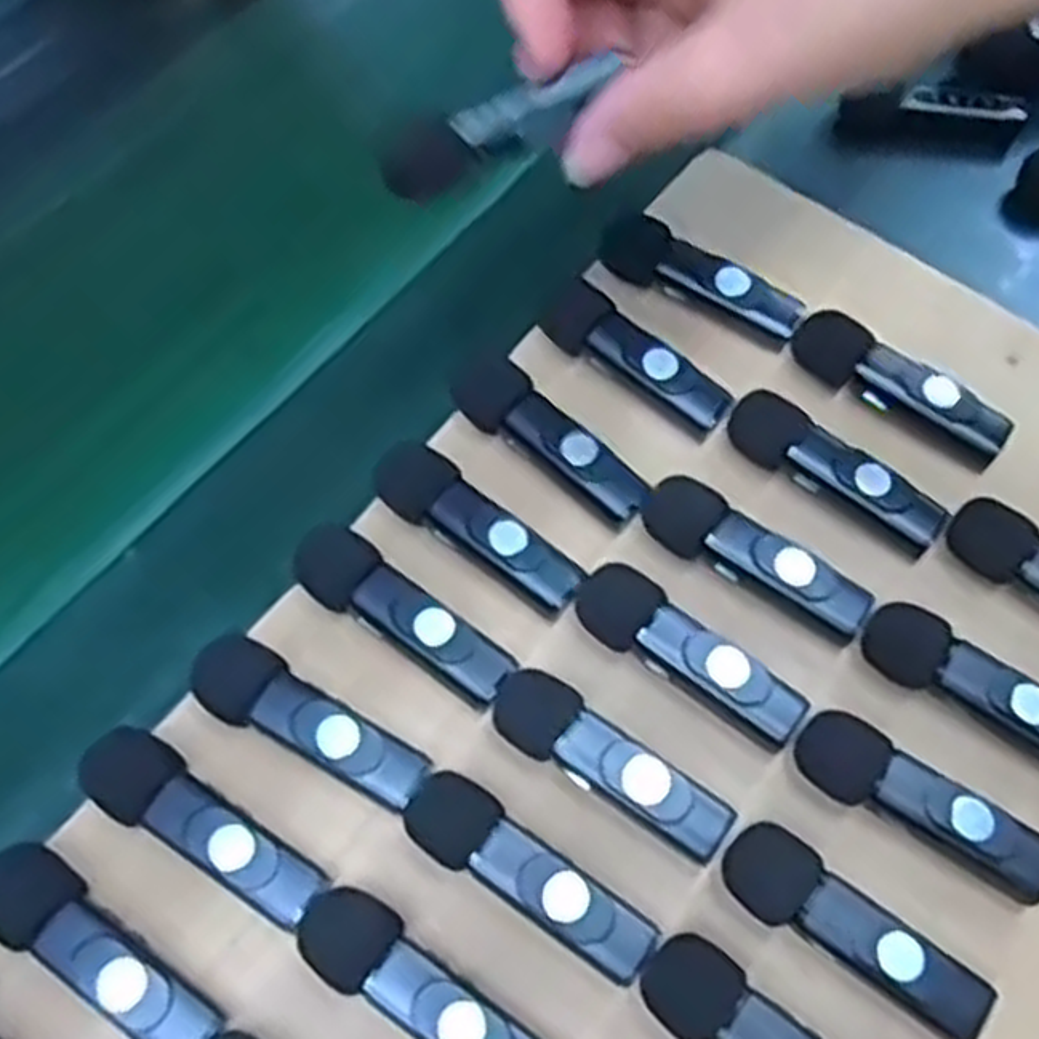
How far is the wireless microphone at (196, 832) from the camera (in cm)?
27.3
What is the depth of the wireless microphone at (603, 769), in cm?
28.3
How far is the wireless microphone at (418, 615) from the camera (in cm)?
29.8
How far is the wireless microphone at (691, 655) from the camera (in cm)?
29.4
